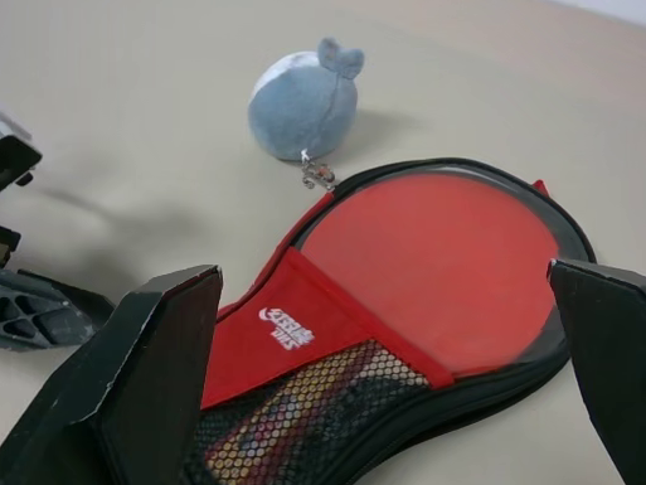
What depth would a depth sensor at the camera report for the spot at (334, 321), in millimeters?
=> 243
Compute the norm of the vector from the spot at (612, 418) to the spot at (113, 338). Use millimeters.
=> 78
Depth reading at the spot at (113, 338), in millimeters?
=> 69
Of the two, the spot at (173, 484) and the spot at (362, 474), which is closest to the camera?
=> spot at (173, 484)
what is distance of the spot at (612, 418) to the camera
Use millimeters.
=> 81
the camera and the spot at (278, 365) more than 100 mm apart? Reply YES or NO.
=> YES
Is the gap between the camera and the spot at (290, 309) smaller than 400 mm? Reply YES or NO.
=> YES
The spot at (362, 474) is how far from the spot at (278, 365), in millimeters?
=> 57
